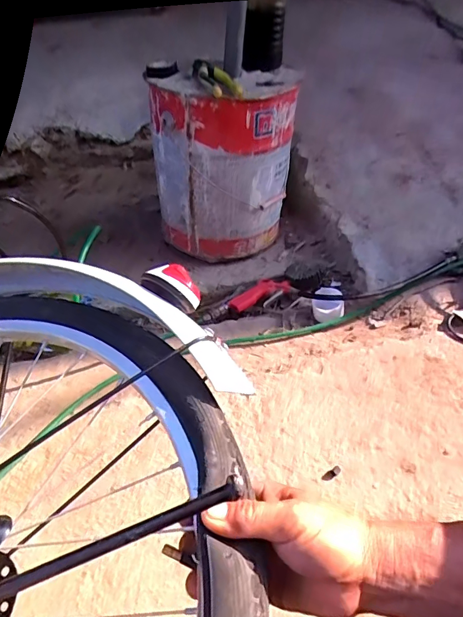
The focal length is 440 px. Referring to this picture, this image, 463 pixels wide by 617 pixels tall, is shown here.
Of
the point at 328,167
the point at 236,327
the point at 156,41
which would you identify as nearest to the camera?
the point at 236,327

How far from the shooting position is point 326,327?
0.81 metres

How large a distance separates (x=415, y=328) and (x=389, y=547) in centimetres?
54.2

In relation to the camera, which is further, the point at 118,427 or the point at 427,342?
the point at 427,342

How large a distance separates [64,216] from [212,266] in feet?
1.50

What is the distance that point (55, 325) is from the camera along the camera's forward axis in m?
0.42

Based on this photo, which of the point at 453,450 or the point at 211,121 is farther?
the point at 211,121

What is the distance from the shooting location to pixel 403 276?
0.85 m

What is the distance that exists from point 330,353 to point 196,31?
2.838ft

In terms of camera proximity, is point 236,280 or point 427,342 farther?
point 236,280

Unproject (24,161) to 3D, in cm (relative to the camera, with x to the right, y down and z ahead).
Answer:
(-54.5, -38.7, 114.3)

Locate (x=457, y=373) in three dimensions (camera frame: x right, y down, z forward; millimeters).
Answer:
(367, 106, 706)

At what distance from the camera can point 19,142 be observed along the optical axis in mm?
1119

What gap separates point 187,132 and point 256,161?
129mm

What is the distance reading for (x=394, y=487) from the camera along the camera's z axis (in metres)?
0.58

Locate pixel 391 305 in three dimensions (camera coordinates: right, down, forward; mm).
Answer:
(301, -6, 817)

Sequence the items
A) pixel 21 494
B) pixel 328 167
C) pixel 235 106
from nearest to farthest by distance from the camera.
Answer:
pixel 21 494, pixel 235 106, pixel 328 167

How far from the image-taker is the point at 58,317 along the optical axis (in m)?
0.43

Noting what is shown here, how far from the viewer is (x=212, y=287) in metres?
0.89

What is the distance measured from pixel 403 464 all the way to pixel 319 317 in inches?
12.05

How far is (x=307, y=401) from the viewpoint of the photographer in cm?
67.7

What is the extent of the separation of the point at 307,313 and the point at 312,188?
31.9cm

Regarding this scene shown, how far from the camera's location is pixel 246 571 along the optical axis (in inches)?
11.23
